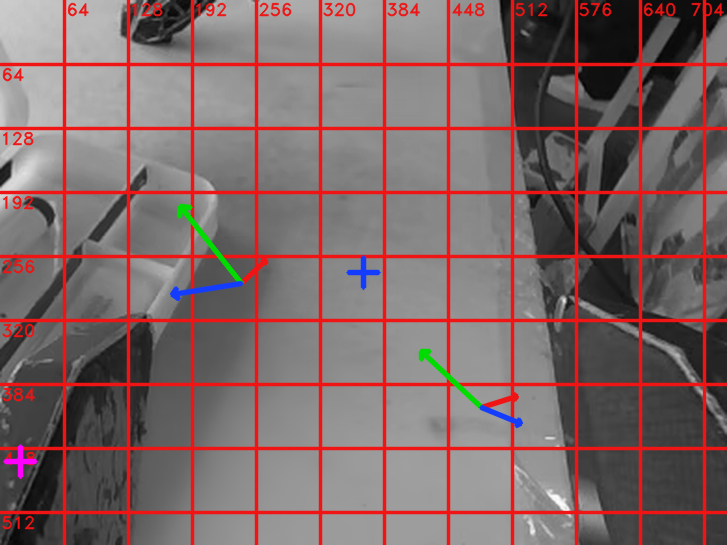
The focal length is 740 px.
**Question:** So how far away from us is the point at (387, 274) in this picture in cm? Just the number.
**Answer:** 31.9

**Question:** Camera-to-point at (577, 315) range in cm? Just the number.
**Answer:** 10.2

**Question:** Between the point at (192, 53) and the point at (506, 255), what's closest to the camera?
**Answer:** point at (506, 255)

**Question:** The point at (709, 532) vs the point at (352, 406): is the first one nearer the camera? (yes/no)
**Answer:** yes

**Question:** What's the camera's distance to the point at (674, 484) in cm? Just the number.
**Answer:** 7.7

